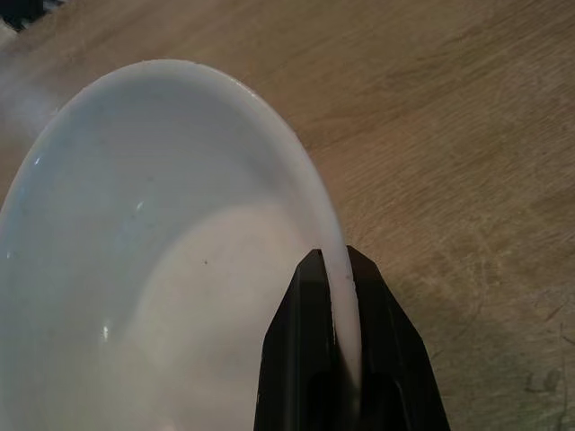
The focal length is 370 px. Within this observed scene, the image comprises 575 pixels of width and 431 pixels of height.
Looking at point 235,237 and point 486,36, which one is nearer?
point 235,237

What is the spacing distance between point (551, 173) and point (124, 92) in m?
0.157

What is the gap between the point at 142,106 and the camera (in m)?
0.115

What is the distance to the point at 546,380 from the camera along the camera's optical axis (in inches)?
4.37

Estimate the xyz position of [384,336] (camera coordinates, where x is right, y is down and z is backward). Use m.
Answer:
(0.017, 0.023, -0.067)

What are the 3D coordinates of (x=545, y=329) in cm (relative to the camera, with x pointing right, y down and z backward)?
(8.2, 3.8, -11.7)

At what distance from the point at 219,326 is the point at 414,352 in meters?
0.077

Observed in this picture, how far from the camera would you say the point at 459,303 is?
0.426 feet

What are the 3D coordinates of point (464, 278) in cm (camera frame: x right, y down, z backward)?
(6.4, 2.5, -13.4)

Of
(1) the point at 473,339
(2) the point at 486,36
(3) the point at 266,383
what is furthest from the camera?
(2) the point at 486,36

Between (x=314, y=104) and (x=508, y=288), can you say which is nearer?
(x=508, y=288)

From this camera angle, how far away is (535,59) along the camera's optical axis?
0.172 metres

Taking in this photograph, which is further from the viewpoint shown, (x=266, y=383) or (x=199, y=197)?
(x=199, y=197)

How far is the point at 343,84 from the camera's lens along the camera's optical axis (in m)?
0.210

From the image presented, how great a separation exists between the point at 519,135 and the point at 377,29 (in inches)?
4.44

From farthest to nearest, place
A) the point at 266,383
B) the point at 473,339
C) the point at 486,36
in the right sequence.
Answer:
1. the point at 486,36
2. the point at 473,339
3. the point at 266,383

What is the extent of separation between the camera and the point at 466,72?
0.594 ft

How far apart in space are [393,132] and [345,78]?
0.177ft

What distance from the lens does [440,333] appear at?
0.416 feet

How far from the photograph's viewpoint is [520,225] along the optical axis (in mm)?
136

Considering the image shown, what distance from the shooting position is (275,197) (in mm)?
114

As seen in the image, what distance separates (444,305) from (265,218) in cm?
7.2

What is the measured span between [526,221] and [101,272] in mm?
164
